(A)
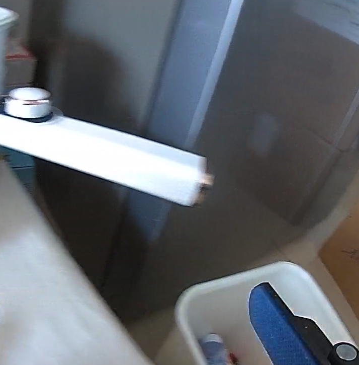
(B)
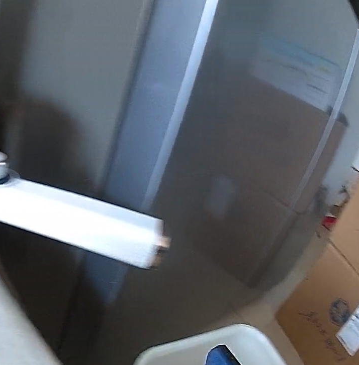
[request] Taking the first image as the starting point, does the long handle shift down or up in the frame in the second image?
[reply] down
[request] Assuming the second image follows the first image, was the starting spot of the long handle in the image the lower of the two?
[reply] no
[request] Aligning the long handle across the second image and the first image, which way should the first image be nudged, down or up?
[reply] down
